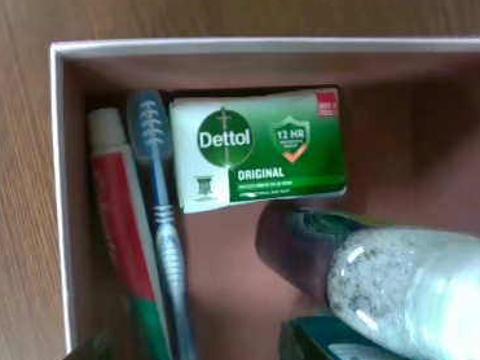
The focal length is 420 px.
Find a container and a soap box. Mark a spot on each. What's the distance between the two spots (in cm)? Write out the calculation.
Container: pixel (457, 108), depth: about 20.1 cm
Soap box: pixel (259, 152), depth: about 20.9 cm
Offset in the image plane: about 9.7 cm
Depth offset = 20.9 - 20.1 = 0.8 cm
Distance = sqrt(offset in the image plane^2 + depth offset^2) = sqrt(9.7^2 + 0.8^2) = 9.7 cm
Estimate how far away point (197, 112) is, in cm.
20.5
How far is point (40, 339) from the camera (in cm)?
23.1
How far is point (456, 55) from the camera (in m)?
0.161
